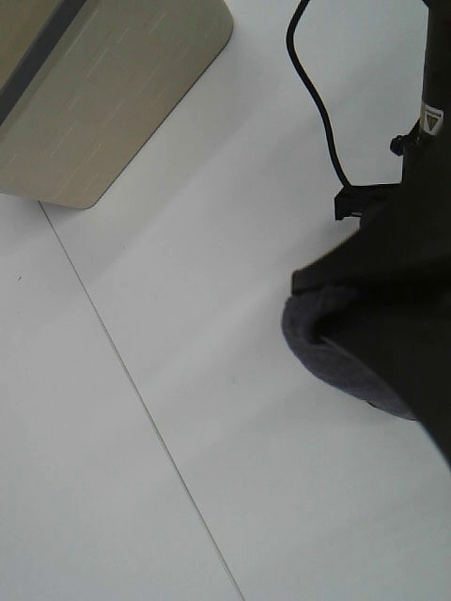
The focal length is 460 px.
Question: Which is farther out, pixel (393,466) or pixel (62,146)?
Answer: pixel (62,146)

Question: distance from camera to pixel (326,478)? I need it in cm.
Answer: 47.4

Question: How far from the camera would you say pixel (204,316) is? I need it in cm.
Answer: 55.0

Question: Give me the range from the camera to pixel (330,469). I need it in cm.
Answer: 47.3

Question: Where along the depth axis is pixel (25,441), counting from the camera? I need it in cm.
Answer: 68.9

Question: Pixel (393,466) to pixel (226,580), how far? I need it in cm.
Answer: 23.4

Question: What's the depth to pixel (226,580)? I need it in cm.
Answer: 52.4

